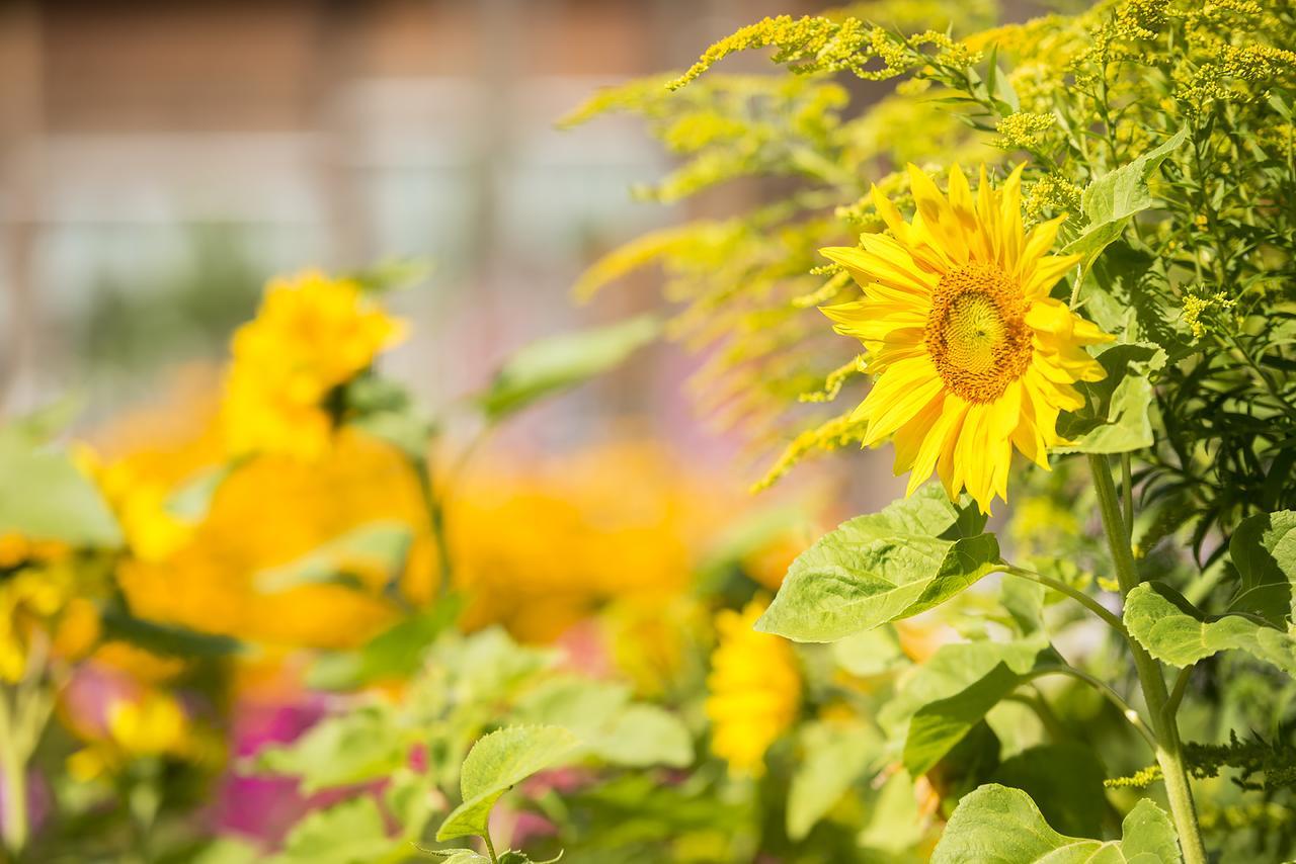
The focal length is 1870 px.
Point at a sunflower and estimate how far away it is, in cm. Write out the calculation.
Location: (964, 336)
Endpoints: (952, 170), (988, 512)
Size in the image = √((988 − 952)² + (512 − 170)²) = 344 px
Actual size ≈ 13.0 cm
Distance from the camera = focal length × actual size / size in the image = 1870 × 13.0 / 344 = 70.7 cm
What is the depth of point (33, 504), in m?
1.049
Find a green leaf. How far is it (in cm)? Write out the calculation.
Location: (880, 570)
Endpoints: (755, 624), (991, 534)
Size in the image = √((991 − 755)² + (624 − 534)²) = 253 px
Actual size ≈ 9.5 cm
Distance from the camera = focal length × actual size / size in the image = 1870 × 9.5 / 253 = 70.2 cm
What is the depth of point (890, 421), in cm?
70.7
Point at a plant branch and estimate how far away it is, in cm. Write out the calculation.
Location: (1072, 595)
Endpoints: (1009, 564), (1128, 632)
Size in the image = √((1128 − 1009)² + (632 − 564)²) = 137 px
Actual size ≈ 5.3 cm
Distance from the camera = focal length × actual size / size in the image = 1870 × 5.3 / 137 = 72.3 cm
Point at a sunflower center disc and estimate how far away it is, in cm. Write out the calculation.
Location: (979, 332)
Endpoints: (973, 264), (982, 401)
Size in the image = √((982 − 973)² + (401 − 264)²) = 137 px
Actual size ≈ 5.1 cm
Distance from the camera = focal length × actual size / size in the image = 1870 × 5.1 / 137 = 69.6 cm
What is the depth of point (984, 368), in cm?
70.0
